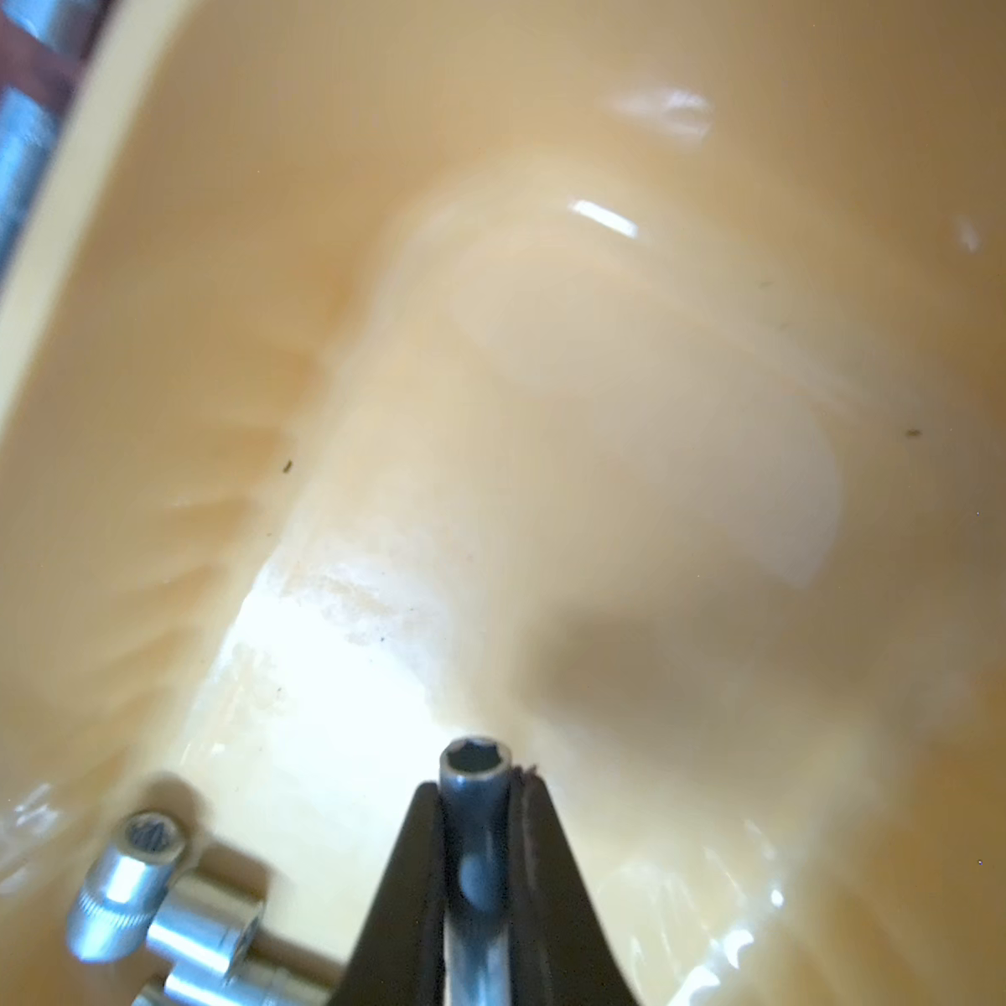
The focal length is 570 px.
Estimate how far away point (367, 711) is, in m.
0.125
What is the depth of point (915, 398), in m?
0.109
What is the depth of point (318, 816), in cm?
12.9
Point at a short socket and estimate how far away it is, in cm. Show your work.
Location: (118, 899)
Opposite edges: (89, 871), (159, 904)
Span in the image = sqrt((159 - 89)^2 + (904 - 871)^2) = 77 px
Real span: about 1.7 cm
Distance = focal length * real span / span in the image = 570 * 1.7 / 77 = 12.6 cm
